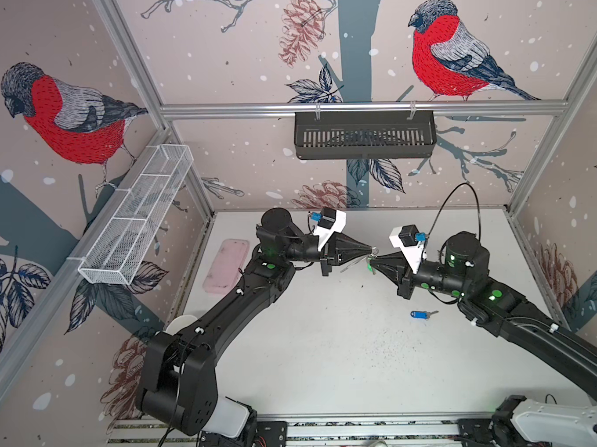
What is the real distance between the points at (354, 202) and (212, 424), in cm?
90.6
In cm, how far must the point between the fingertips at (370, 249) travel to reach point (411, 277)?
10.7
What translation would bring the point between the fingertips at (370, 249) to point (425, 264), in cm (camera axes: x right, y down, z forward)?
10.6, 2.7, -4.4
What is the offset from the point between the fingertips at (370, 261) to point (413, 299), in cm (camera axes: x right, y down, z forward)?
8.2, 7.4, -4.1
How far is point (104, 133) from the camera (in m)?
0.782
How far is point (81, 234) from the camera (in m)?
0.695
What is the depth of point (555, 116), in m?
0.978
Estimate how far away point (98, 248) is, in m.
0.695
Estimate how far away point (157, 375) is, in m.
0.438
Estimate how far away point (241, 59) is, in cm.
89.2
